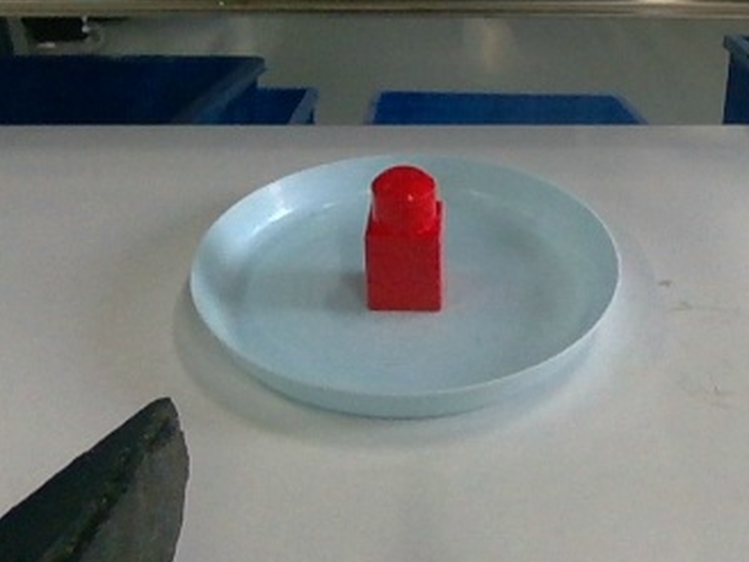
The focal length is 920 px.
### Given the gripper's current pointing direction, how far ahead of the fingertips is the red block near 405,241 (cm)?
about 24 centimeters

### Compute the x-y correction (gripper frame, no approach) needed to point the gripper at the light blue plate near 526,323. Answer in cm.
right by 1 centimeter and down by 16 centimeters

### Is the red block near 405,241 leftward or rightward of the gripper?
left

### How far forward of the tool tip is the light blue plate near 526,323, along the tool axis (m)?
about 0.24 meters

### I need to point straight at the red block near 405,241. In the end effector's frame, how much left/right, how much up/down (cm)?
left by 4 centimeters / down by 12 centimeters

